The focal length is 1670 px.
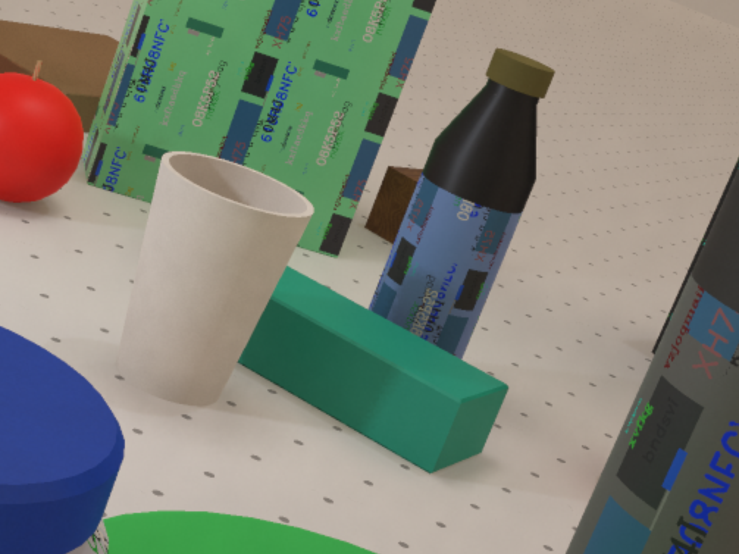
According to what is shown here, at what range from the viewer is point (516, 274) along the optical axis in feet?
3.659

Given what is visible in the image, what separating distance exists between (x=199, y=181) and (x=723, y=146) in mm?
1577

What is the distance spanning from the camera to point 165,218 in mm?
668

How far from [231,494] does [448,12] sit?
1949mm

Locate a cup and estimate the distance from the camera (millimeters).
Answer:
[204,274], 665 millimeters

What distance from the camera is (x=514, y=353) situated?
3.079ft

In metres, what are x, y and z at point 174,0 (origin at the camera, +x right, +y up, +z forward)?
(-0.107, 0.151, 0.914)

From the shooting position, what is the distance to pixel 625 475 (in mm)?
541

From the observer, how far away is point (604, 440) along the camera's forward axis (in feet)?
2.793

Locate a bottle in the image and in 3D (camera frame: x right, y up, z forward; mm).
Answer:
(466,209), at (45, 31, 779)

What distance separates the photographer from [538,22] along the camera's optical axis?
2878 mm

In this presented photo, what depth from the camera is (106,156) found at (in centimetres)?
93.7

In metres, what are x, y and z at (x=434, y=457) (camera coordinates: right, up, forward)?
(0.028, -0.077, 0.716)

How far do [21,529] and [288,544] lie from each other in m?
0.318

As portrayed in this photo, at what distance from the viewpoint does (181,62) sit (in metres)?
0.927
